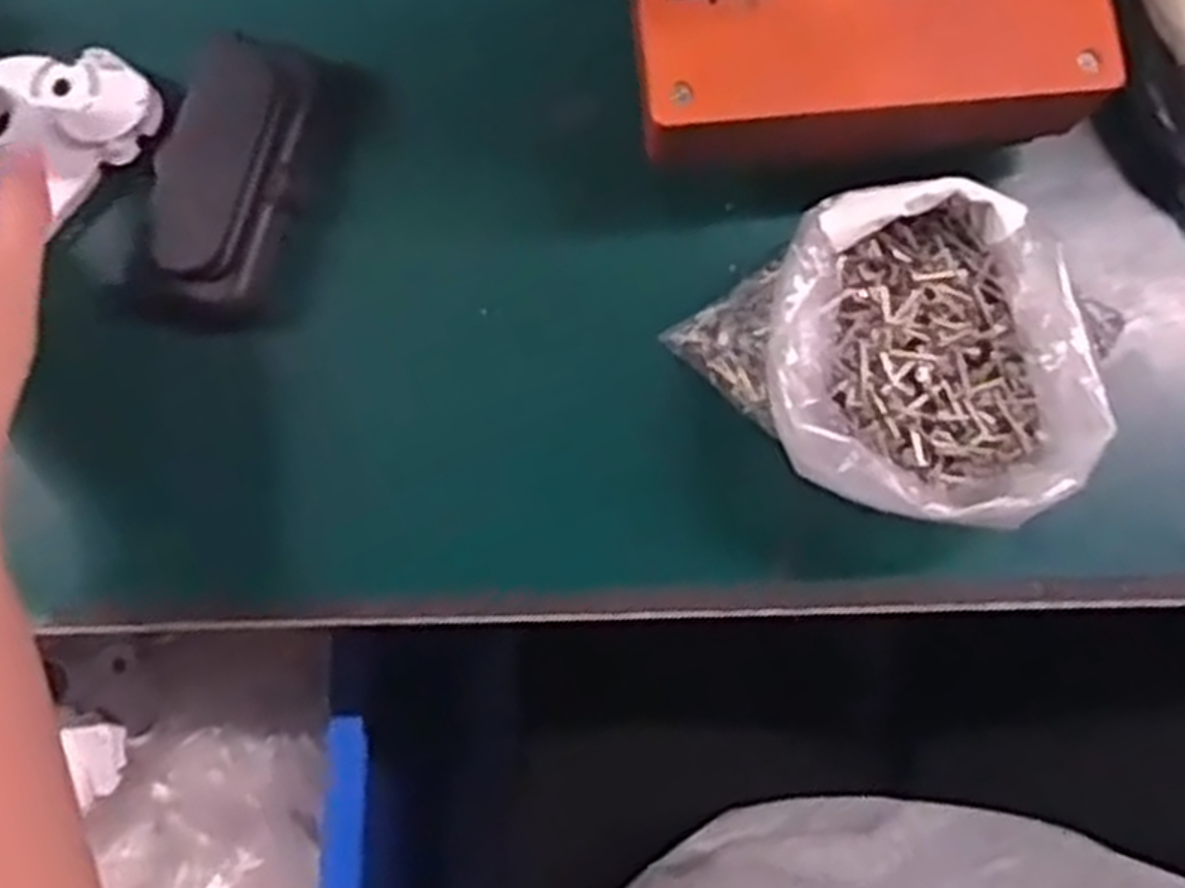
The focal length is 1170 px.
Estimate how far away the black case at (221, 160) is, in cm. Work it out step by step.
Edge pixels: (260, 40), (192, 309)
Actual size: about 10.1 cm
Size in the image = sqrt((260 - 192)^2 + (309 - 40)^2) = 277 px
Distance from the camera = focal length * actual size / size in the image = 1170 * 10.1 / 277 = 42.7 cm
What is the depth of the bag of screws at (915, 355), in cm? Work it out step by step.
Edge pixels: (813, 207), (1063, 501)
Actual size: about 13.1 cm
Size in the image = sqrt((1063 - 813)^2 + (501 - 207)^2) = 386 px
Distance from the camera = focal length * actual size / size in the image = 1170 * 13.1 / 386 = 39.7 cm
